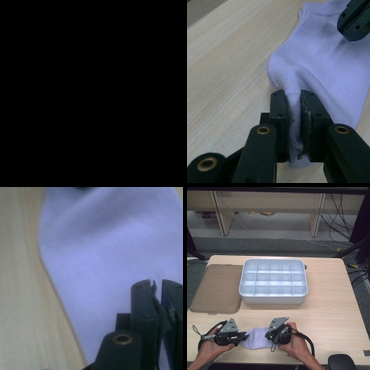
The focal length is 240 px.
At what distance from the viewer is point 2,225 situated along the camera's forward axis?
0.545 ft

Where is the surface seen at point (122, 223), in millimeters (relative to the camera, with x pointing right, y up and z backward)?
(20, 35, -150)

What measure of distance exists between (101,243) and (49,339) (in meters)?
0.063

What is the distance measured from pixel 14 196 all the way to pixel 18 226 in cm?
2.6

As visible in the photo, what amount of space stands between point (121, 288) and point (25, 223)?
7.8 cm

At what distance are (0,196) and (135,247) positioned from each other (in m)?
0.101

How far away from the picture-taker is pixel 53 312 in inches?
5.32

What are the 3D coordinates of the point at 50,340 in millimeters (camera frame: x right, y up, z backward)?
(-20, -32, -129)

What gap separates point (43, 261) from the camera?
149mm

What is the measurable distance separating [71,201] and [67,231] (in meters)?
0.022

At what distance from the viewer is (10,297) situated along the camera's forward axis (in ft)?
0.470

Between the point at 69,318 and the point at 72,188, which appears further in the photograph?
the point at 72,188

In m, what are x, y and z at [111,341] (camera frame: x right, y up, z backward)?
(0.005, -0.016, -0.062)

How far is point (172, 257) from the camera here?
0.137 m

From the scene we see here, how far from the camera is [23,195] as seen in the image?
17.5 centimetres

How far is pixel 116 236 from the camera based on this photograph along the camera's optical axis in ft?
0.483

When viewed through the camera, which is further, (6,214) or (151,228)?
(6,214)

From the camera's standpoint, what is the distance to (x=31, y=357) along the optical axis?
0.127 metres

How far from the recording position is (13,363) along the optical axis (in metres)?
0.127

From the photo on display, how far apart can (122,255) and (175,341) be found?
0.272ft

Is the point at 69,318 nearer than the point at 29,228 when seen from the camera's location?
Yes
